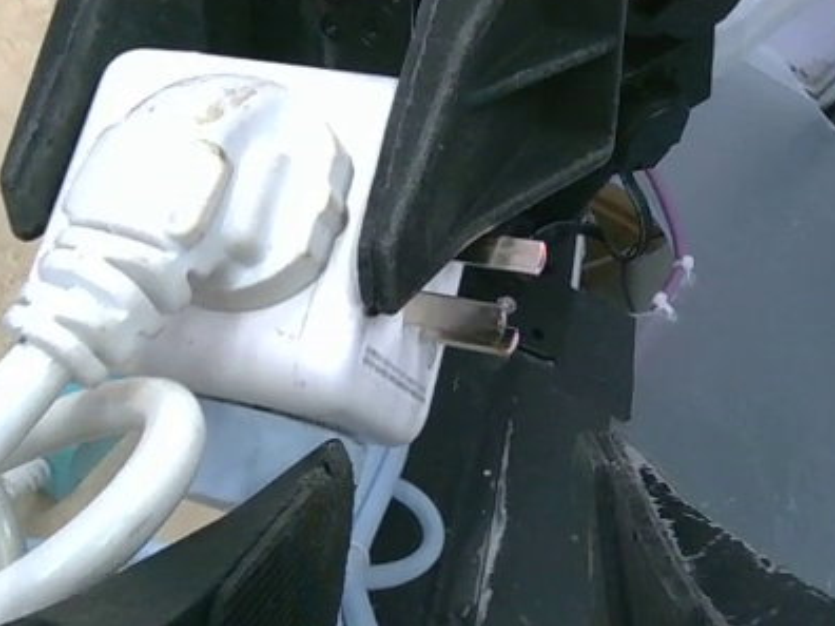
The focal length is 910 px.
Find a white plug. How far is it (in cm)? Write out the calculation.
Position in the image: (277, 344)
Edge pixels: (216, 398), (305, 68)
Apparent size = sqrt((305 - 216)^2 + (398 - 68)^2) = 342 px
Physical size ≈ 5.1 cm
Distance from the camera = focal length * physical size / apparent size = 910 * 5.1 / 342 = 13.6 cm
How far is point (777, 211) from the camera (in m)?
0.610
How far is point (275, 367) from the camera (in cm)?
12.8
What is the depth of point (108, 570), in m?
0.092
